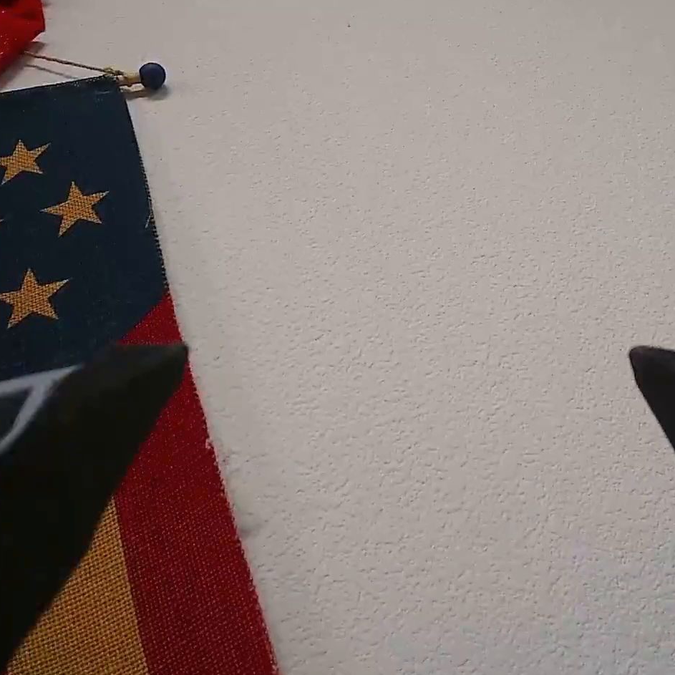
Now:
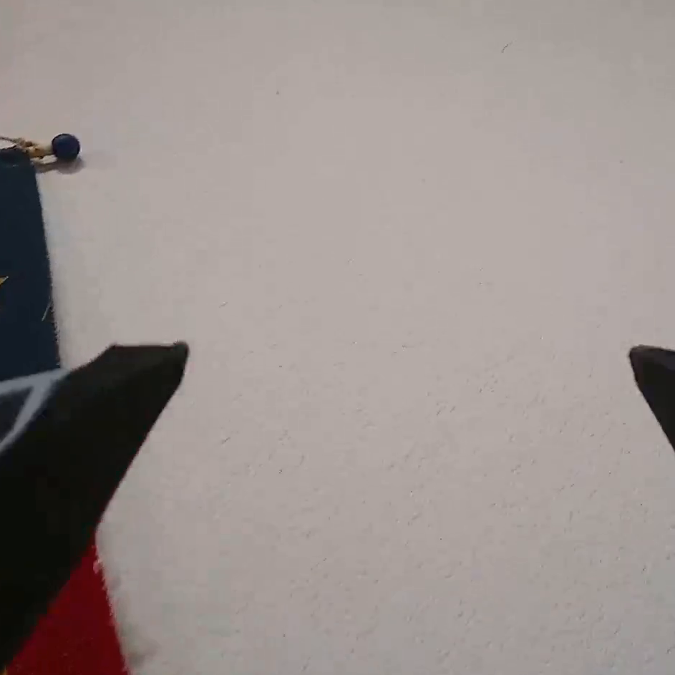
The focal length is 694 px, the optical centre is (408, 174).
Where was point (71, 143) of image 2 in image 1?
[158, 72]
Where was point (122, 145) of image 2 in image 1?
[204, 74]
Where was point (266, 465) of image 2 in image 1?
[357, 361]
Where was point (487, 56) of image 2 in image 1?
out of view
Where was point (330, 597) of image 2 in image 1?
[421, 478]
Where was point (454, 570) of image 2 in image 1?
[536, 458]
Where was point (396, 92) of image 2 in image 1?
[462, 26]
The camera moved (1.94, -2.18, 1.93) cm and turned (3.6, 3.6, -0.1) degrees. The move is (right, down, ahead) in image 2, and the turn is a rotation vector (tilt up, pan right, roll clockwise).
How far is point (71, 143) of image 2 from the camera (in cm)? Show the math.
Match in image 1: (158, 72)
Lens distortion: too large to triangulate
Depth by eye ≈ 45.7 cm
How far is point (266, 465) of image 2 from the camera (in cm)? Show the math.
Match in image 1: (357, 361)
Lens distortion: too large to triangulate
Depth by eye ≈ 32.2 cm
